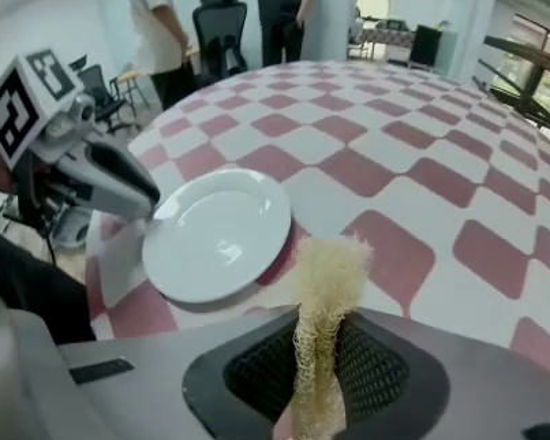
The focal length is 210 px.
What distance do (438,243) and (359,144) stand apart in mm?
172

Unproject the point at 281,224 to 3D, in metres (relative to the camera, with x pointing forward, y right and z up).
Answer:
(0.183, 0.006, -0.004)

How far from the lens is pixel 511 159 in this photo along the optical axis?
17.4cm

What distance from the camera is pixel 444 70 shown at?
107.5 centimetres

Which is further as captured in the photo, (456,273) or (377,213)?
(377,213)

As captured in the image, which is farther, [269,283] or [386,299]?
[269,283]

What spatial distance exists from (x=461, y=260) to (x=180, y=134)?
0.459 m

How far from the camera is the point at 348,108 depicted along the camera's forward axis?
325 millimetres

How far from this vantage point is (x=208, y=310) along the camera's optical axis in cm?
16.0

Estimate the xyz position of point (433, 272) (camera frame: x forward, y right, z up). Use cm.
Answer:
(13.2, 12.5, -4.7)

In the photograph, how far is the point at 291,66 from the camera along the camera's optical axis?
59.0 cm

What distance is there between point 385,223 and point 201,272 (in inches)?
6.70

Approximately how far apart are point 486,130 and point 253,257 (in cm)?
45.2

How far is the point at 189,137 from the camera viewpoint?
35.1 cm

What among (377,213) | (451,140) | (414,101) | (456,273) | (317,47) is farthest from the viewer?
(317,47)

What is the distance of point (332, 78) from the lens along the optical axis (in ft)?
1.497

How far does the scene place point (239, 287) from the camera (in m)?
0.156

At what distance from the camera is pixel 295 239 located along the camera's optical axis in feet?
0.598

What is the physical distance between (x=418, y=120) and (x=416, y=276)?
0.958ft

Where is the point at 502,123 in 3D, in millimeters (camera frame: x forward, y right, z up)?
(230, 477, 203)

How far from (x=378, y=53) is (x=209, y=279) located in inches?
157.07

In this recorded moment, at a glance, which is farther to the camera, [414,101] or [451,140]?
[414,101]

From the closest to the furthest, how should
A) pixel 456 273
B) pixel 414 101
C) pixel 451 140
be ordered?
pixel 456 273, pixel 451 140, pixel 414 101
